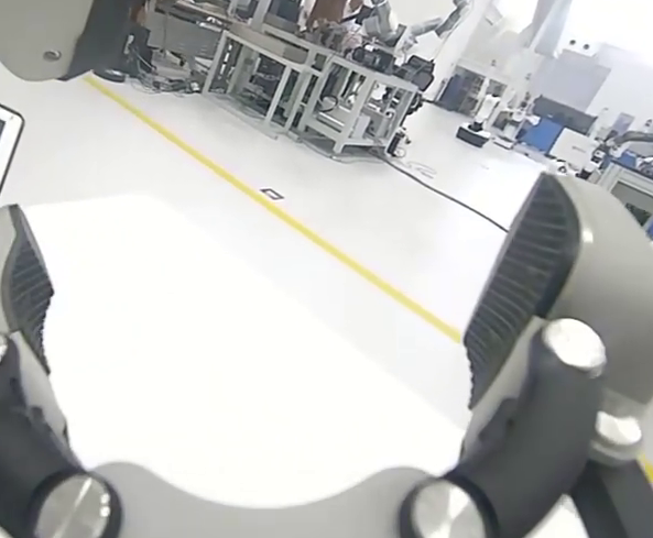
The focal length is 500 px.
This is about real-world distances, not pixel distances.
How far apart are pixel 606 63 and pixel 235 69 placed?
469.3 centimetres

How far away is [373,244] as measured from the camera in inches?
115.82

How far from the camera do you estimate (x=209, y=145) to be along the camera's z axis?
3.120 meters

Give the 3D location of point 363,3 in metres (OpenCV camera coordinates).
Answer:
(0.314, -2.246, 3.844)

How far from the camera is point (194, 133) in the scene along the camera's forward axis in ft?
10.514

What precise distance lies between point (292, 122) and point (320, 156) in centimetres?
52.7

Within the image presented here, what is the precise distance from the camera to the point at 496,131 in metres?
6.776

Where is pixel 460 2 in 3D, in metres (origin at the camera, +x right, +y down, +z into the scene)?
(1.218, -2.443, 4.249)

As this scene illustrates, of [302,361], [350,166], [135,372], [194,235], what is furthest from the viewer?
[350,166]

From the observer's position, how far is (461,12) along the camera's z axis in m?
4.351

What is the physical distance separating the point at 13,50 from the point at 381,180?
4182 mm

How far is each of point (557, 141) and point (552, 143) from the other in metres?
0.074

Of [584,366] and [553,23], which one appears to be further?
[553,23]

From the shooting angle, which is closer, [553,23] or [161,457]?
[161,457]

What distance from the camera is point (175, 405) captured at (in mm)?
460

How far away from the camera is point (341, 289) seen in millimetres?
2327

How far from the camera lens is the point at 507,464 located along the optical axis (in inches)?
2.94

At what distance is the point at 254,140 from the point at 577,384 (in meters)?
3.790

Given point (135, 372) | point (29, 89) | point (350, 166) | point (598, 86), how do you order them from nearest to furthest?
1. point (135, 372)
2. point (29, 89)
3. point (350, 166)
4. point (598, 86)

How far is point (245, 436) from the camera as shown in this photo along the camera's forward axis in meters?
0.472

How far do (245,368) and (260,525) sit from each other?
1.606 feet

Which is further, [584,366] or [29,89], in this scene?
[29,89]

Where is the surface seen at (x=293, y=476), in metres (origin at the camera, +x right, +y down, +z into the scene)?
(-0.033, 0.171, 0.462)
